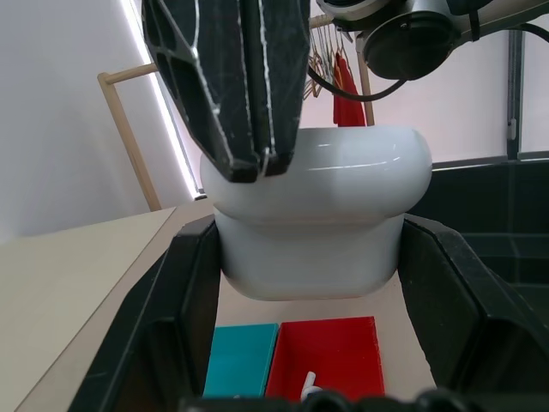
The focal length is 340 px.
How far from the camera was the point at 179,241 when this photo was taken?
7.9 cm

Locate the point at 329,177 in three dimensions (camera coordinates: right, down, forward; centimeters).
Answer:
(1.1, -0.7, 7.0)

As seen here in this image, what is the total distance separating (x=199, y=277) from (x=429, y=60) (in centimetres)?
27.6

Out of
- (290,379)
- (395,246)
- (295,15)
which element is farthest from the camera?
(290,379)

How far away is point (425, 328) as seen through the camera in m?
0.08

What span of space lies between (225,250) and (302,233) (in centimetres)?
2.2

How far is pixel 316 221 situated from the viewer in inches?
3.02

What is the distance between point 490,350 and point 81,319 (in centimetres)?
46.1

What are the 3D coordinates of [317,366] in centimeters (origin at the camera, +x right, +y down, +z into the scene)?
(3.2, 11.8, 25.2)

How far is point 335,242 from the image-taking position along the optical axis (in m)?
0.08

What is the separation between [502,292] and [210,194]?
0.06 metres

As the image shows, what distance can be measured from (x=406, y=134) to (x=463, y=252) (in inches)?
1.10

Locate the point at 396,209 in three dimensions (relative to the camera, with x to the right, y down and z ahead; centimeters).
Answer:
(2.7, 0.0, 7.4)

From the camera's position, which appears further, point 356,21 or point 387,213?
point 356,21

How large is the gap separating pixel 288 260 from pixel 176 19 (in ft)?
0.19

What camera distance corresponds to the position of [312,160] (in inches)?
2.79

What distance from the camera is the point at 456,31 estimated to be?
25.5cm

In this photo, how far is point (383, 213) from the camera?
7.4cm

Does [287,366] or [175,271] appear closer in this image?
[175,271]

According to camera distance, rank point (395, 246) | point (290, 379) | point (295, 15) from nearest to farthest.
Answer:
point (295, 15), point (395, 246), point (290, 379)

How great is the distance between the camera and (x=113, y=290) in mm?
460

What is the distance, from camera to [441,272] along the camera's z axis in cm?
7.0
